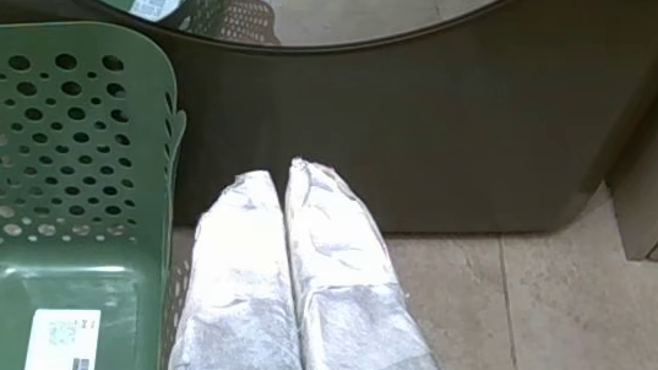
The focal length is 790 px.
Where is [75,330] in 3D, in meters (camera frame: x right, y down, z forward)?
(-0.261, 0.148, 0.784)

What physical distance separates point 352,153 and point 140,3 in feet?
0.840

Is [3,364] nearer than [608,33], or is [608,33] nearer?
[608,33]

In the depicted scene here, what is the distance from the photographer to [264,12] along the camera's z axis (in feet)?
1.950

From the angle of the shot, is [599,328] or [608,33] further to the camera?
[599,328]

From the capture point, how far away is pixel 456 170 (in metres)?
0.782

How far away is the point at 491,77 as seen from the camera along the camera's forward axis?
0.680 meters

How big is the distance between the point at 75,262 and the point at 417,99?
0.397 meters

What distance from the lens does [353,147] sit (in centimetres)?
74.7

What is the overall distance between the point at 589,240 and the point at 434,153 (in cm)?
24.7

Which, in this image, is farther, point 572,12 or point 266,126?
point 266,126

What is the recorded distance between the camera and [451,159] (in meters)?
0.767

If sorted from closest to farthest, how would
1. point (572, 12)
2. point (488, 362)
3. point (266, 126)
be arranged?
point (572, 12) < point (266, 126) < point (488, 362)

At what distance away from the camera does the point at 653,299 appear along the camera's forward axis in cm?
87.1

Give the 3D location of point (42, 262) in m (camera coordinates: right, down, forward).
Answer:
(-0.307, 0.082, 0.816)

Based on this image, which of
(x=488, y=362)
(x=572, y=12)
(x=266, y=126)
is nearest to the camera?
(x=572, y=12)

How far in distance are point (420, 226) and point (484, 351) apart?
0.142 meters

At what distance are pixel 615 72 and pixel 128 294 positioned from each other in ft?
1.646

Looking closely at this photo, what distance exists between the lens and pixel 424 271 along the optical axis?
2.836 feet

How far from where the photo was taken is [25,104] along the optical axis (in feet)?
2.190

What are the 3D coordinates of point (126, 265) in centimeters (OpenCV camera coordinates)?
(-21.6, 8.4, 82.2)

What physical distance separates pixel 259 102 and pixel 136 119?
4.24 inches

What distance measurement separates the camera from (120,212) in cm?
79.0
